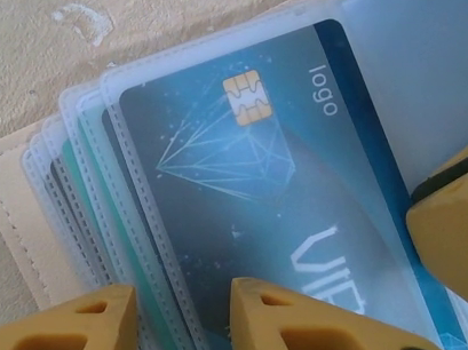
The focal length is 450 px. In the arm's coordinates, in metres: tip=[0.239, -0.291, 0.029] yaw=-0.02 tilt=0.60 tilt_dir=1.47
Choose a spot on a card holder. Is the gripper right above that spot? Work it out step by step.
Card holder: pixel (8, 209)
Spot straight below the gripper: (180, 298)
Offset right in the picture ~ -0.040 m
Offset up in the picture ~ 0.018 m
Picture right, in the arm's axes = (cos(yaw), sin(yaw)) = (cos(-0.02), sin(-0.02)) = (1.000, -0.020)
Picture up, in the arm's axes = (-sin(yaw), cos(yaw)) = (0.020, 1.000)
Move = offset right * picture right + offset up * picture up = -0.040 * (1.000, -0.020) + 0.018 * (0.020, 1.000) = (-0.040, 0.019) m
Target = tip + move = (0.239, -0.291) + (-0.040, 0.019) = (0.199, -0.272) m
Distance to move = sqrt((-0.040)**2 + 0.019**2) = 0.044 m
Lined up (within 0.02 m)? 0.044 >= 0.02, so no
